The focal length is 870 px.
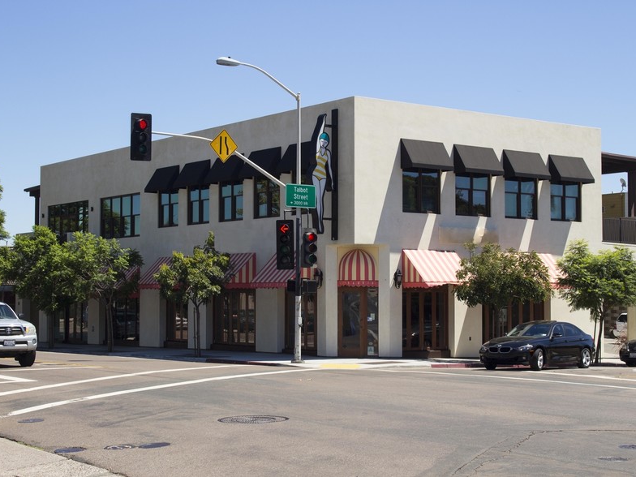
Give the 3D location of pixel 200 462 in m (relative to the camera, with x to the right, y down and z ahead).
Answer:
(-1.40, 2.68, 10.45)

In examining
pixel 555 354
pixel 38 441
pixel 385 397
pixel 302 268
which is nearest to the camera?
pixel 38 441

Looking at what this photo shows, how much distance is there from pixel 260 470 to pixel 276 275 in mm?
23214

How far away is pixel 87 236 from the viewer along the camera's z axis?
37.7 metres

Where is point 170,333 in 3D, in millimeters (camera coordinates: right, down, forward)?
(-6706, 4341, 39757)

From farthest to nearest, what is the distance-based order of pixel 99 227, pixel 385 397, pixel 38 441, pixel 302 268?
pixel 99 227 > pixel 302 268 > pixel 385 397 > pixel 38 441

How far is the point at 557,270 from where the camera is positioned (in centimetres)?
3492

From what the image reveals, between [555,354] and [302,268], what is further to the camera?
[302,268]

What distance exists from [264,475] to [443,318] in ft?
80.2

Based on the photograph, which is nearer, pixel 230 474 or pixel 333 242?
pixel 230 474

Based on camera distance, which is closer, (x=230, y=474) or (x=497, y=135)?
(x=230, y=474)

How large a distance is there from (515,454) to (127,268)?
29.9 meters

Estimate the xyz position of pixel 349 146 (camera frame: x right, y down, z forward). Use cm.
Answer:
(113, -332, 3146)

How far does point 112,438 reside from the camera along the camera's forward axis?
12.4 meters

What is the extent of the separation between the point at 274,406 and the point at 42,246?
27.0 meters

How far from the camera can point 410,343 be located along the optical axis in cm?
3257

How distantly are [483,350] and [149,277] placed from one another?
17353 millimetres

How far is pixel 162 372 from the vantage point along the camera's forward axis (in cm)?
2420

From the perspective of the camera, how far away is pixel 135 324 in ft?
138

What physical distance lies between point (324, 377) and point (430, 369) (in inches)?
243

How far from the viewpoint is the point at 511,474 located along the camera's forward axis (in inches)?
372

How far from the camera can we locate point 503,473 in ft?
31.3

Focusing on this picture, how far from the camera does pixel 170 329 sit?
3979 centimetres
